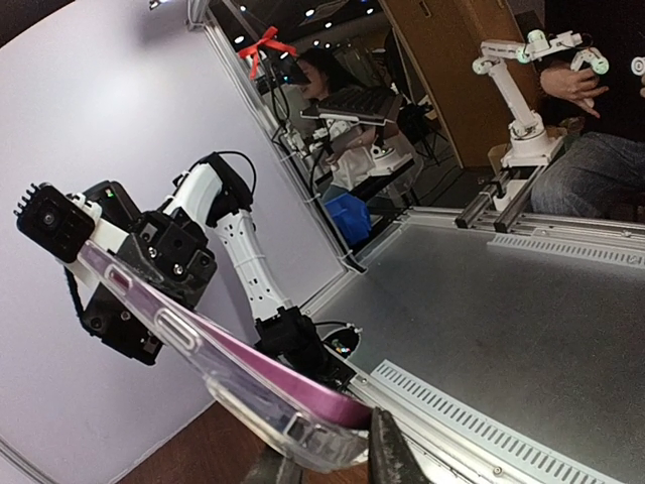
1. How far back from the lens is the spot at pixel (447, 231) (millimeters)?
790 mm
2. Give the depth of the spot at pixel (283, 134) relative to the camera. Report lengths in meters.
0.726 m
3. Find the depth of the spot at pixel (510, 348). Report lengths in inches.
17.3 in
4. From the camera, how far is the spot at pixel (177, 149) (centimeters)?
63.9 cm
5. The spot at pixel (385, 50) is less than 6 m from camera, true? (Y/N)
Y
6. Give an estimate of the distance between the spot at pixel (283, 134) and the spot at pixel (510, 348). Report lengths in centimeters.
61.9 cm
